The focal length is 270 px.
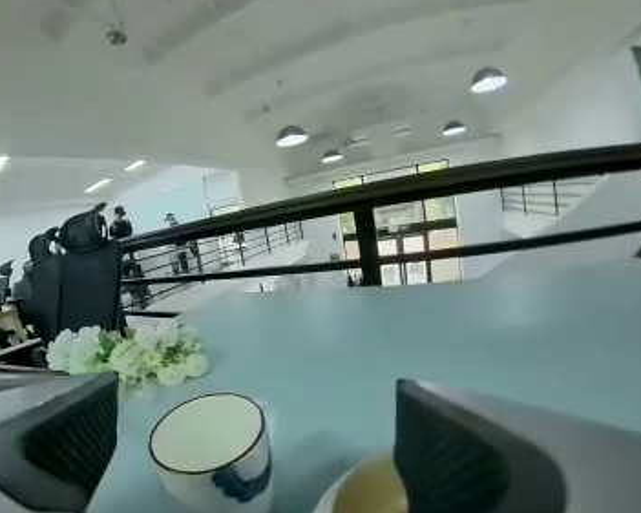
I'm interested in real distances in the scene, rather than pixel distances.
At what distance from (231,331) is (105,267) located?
58.6 cm

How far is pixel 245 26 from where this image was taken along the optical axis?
2967 mm

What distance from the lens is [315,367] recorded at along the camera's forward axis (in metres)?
0.39

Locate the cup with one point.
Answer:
(210, 464)

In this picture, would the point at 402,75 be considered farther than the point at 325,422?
Yes

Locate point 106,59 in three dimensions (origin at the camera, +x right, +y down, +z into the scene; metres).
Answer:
(-2.504, -2.526, 2.276)

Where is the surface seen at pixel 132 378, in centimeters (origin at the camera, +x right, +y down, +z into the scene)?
(-27.4, 19.2, 33.2)

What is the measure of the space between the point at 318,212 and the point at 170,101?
4.26m

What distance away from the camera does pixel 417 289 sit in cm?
65.2

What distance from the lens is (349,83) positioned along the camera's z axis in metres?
4.66

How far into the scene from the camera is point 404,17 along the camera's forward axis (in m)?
3.30

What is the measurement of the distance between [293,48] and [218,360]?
4.70 metres

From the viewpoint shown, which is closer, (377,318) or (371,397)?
(371,397)

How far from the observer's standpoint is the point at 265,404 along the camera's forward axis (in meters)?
0.31

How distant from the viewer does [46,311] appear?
0.97 metres

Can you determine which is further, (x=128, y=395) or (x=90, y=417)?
(x=128, y=395)

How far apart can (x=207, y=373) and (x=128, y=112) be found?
4.15 m

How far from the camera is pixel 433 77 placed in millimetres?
4799
